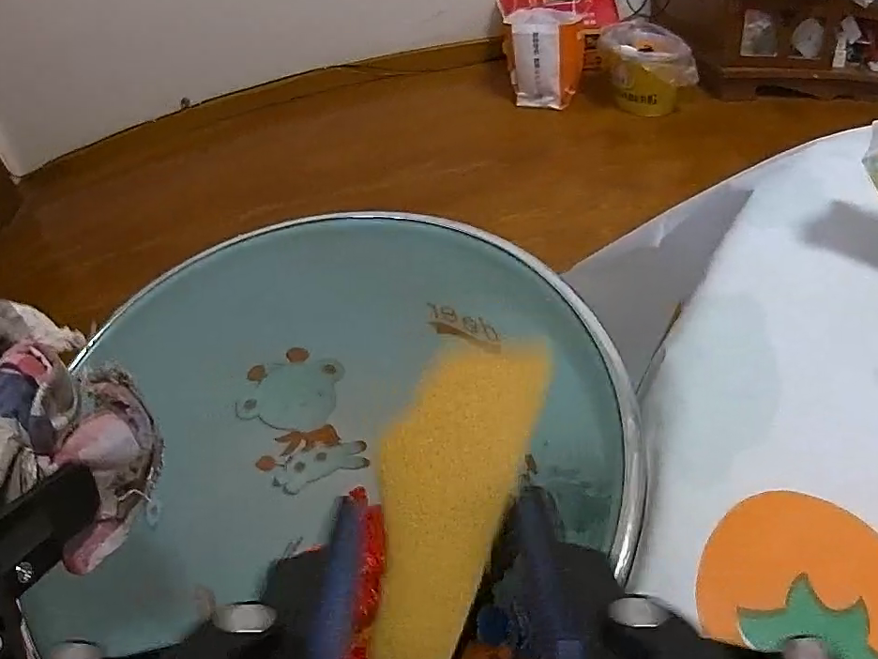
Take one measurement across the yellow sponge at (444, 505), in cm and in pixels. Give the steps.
Physical span ≈ 2.5 cm
Edges: (377, 481), (500, 525)
Span in the image = √((500 - 377)² + (525 - 481)²) = 131 px
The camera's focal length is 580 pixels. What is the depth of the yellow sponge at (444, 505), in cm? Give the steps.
Depth = focal length · physical span / span in the image = 580 · 2.5 / 131 = 11.1 cm
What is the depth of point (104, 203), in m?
1.54
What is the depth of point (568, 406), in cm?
19.0
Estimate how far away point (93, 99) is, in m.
1.63
